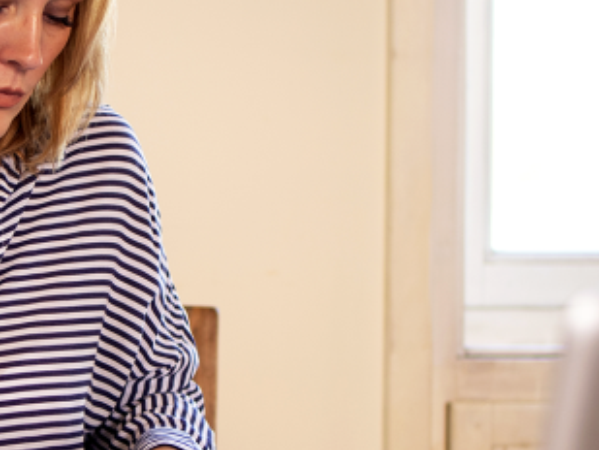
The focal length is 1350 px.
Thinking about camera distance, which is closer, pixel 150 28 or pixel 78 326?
pixel 78 326

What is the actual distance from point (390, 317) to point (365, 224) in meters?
0.16

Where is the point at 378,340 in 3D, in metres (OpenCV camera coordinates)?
(0.13, 0.20, 2.36)

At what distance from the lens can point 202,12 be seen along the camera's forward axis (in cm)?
227

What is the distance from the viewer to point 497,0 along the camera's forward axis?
8.36 feet

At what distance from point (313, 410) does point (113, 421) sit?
0.88m

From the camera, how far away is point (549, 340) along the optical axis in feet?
8.36

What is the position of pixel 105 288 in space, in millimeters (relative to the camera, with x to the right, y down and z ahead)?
(-209, 68, 1465)

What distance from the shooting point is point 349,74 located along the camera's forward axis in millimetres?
2327

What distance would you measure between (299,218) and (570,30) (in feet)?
2.10

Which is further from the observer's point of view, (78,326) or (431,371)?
(431,371)

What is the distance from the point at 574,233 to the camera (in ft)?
8.54

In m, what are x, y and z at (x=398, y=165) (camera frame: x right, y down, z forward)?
(0.16, -0.10, 2.32)

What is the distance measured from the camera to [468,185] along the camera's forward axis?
2487 mm

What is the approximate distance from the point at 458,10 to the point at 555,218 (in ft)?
1.50

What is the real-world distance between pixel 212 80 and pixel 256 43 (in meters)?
0.09

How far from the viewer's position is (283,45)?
7.55 ft

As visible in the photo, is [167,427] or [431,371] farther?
[431,371]

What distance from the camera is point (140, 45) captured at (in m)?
2.25

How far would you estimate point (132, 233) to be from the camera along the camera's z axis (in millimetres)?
1509

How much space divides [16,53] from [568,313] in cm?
98
